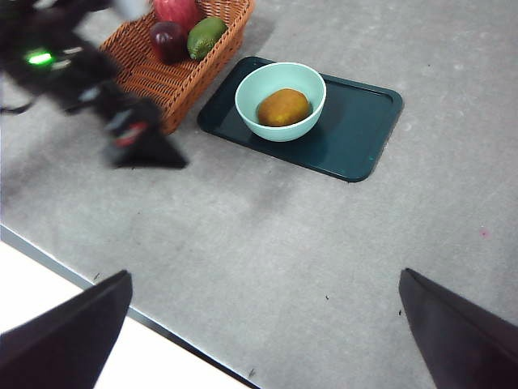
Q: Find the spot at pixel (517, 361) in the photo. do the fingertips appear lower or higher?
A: Higher.
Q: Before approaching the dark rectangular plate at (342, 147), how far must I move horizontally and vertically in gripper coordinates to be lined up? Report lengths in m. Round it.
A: 0.10 m to the right, 0.05 m down.
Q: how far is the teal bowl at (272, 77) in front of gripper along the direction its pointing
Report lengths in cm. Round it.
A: Approx. 44 cm.
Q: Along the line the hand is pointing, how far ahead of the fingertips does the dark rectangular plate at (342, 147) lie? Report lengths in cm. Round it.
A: Approx. 37 cm.
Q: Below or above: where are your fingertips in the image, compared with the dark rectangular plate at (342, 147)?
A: Below.
